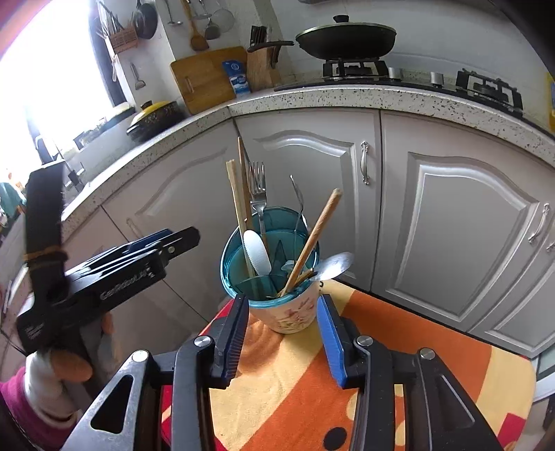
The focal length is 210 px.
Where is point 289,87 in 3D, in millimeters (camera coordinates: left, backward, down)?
(-27, -454, -420)

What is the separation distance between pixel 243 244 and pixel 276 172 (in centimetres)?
44.1

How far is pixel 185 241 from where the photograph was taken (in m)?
0.169

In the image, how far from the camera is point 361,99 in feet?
1.013

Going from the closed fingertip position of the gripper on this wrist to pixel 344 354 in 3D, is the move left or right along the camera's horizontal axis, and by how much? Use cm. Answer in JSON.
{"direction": "right", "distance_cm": 2.4}

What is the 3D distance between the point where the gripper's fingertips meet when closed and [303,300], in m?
0.102

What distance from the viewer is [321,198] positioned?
1.993 feet

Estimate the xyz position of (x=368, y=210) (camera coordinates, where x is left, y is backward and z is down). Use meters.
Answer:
(-0.233, -0.519, -0.093)

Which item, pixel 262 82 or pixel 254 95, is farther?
pixel 262 82

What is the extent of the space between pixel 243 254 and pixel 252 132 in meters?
0.463

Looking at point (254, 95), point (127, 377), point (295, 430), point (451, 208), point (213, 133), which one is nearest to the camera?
point (127, 377)

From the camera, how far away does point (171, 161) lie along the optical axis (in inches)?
19.23

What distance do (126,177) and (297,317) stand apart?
0.481 m

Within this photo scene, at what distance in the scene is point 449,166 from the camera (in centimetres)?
29.5

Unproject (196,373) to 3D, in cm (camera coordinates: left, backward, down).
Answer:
(2.9, -6.1, 4.4)

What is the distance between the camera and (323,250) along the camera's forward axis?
790 millimetres

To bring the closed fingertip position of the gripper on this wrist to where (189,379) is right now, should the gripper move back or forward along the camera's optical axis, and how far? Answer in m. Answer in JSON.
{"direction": "back", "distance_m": 0.071}

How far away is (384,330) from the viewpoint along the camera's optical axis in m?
0.260

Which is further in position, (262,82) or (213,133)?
(262,82)

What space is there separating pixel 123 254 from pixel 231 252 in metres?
0.138

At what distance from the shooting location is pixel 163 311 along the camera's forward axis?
24.31 inches

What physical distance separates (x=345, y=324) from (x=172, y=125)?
922mm

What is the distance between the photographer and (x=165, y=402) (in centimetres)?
24.1

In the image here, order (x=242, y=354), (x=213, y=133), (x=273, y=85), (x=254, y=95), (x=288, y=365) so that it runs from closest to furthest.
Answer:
(x=288, y=365), (x=242, y=354), (x=213, y=133), (x=254, y=95), (x=273, y=85)

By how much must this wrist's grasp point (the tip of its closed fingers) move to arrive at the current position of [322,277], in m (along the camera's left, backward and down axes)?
(-0.036, -0.056, -0.008)

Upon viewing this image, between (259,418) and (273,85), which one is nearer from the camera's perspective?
(259,418)

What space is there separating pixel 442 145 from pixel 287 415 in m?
0.504
